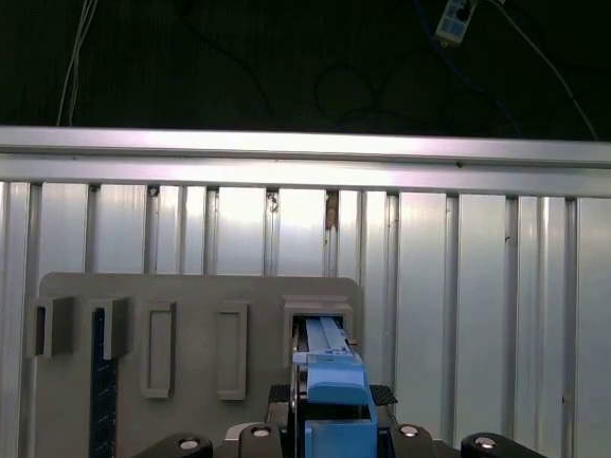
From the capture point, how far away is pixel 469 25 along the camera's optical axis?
1153 millimetres

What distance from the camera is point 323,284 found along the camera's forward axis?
270mm

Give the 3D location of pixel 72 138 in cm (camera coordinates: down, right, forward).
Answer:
(-6.1, -15.7, 28.0)

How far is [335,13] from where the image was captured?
114.9 cm

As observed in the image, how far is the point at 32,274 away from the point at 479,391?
12.15 inches

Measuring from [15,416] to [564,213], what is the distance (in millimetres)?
392

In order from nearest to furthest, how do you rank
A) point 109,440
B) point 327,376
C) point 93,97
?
1. point 327,376
2. point 109,440
3. point 93,97

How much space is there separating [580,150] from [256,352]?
25.2 centimetres

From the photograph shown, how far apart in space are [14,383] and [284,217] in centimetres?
21.0

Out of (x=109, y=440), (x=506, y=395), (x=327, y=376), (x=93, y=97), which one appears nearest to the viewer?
(x=327, y=376)

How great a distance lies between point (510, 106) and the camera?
1146mm

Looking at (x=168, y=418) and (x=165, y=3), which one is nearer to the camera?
(x=168, y=418)

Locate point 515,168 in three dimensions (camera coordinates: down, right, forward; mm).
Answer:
(-40, 141, 283)

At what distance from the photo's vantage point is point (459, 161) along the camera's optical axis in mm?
283

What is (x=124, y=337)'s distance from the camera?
10.19 inches

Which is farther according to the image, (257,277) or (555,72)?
(555,72)

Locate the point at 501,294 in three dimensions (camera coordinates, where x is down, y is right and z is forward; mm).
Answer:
(44, 131, 280)

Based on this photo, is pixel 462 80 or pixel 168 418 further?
pixel 462 80

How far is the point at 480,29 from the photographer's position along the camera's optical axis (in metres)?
1.153

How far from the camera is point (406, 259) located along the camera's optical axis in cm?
28.0

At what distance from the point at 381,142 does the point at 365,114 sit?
0.899 meters

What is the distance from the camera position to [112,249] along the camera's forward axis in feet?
0.910

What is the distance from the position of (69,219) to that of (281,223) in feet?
0.468
